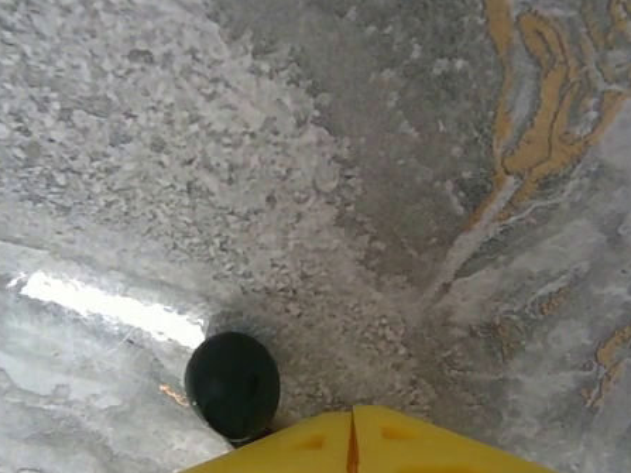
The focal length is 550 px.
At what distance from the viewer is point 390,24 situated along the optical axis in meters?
0.073

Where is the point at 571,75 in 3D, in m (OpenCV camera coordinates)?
(0.035, -0.022, 0.074)

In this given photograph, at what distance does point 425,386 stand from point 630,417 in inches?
1.42

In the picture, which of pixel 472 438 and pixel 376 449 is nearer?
pixel 376 449

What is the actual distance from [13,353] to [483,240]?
0.078 m

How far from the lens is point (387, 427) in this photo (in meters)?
0.082

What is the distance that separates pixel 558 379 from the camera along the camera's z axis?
0.295 feet

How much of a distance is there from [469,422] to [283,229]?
0.047 metres

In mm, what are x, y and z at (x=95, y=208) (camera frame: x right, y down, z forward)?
(-33, -4, 84)

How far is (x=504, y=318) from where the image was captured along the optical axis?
0.087 metres

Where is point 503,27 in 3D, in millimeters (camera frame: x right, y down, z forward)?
(25, -28, 72)

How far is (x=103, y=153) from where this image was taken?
8.1cm

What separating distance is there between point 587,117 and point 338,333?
5.0cm

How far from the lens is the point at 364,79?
7.5cm

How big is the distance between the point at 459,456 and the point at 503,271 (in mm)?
28

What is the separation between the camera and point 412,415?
9.4 centimetres

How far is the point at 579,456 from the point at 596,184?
0.050 m

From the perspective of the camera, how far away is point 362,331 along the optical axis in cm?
8.9

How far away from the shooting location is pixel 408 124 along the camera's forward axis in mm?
77
